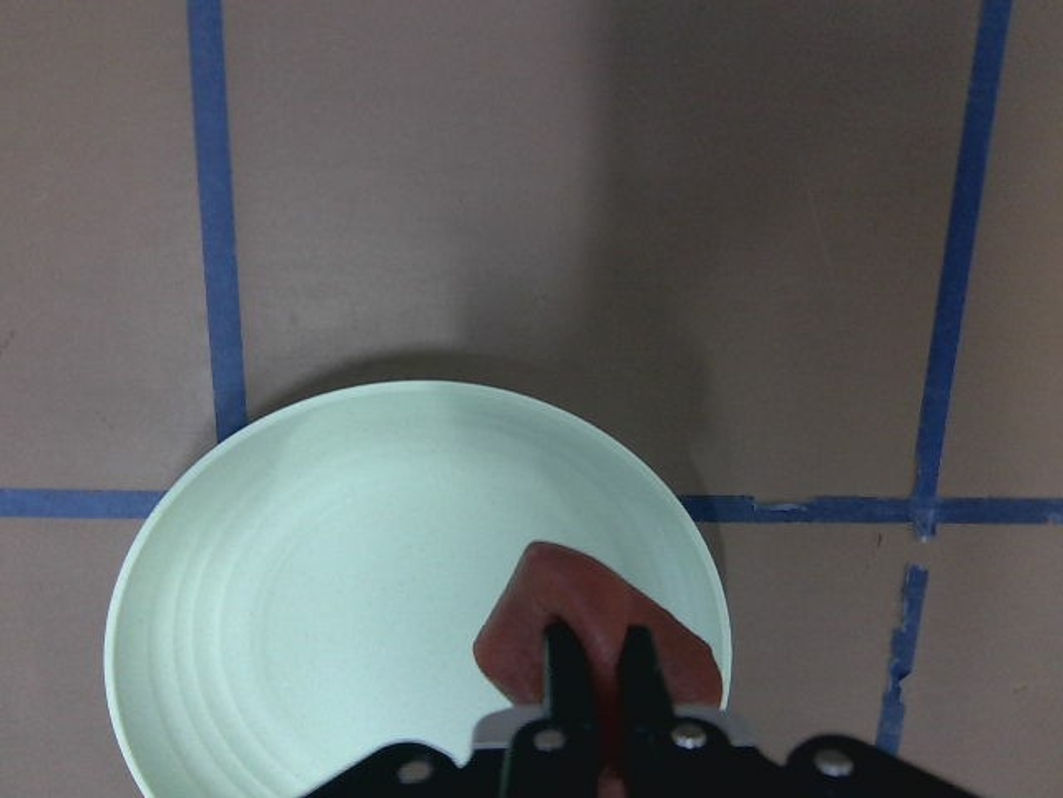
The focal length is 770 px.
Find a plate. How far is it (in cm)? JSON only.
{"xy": [308, 589], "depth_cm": 26.1}
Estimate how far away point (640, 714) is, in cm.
12.3
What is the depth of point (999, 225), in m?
0.255
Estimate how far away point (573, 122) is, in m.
0.238
